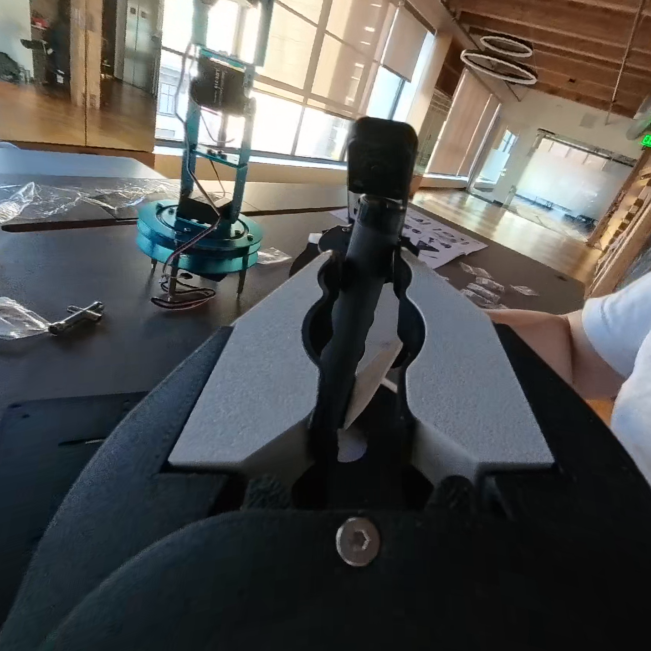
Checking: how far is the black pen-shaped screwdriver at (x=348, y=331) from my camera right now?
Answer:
~0.139 m
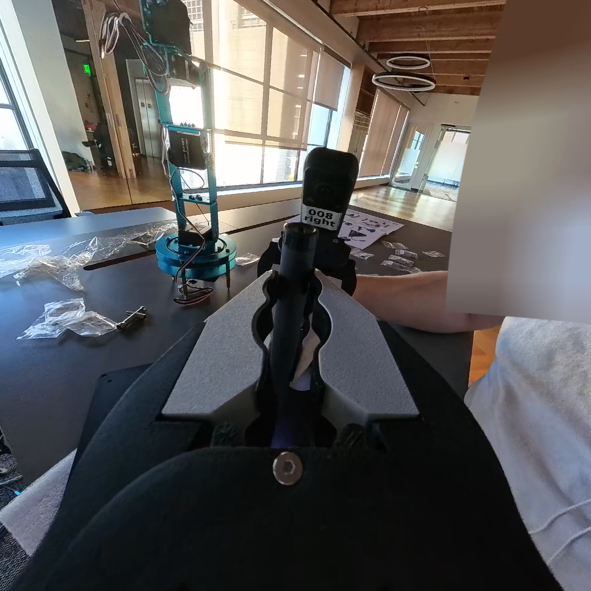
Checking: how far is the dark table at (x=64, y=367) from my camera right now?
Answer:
~0.267 m
